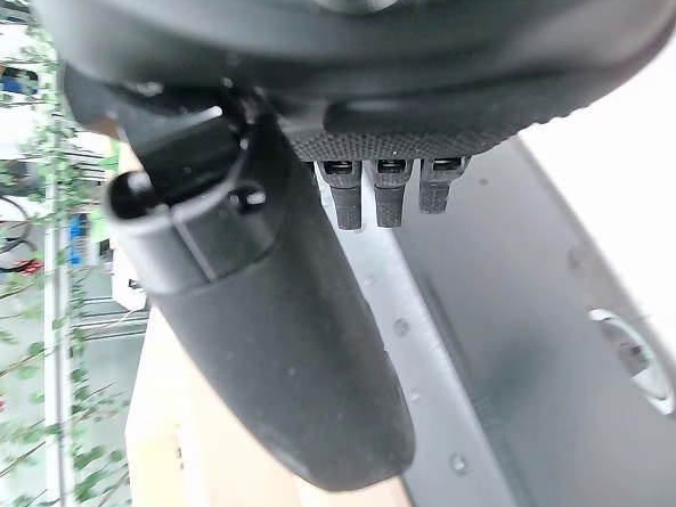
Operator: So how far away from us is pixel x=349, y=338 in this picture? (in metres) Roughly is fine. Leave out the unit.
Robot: 0.07
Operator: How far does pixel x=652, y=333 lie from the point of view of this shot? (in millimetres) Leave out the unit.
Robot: 393
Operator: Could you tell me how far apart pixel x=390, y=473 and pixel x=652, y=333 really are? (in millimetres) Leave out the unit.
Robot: 473
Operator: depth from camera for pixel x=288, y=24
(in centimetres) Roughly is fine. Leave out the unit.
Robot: 4
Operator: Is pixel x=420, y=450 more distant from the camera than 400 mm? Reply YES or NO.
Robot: NO.
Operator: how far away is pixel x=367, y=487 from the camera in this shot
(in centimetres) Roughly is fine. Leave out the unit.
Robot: 9
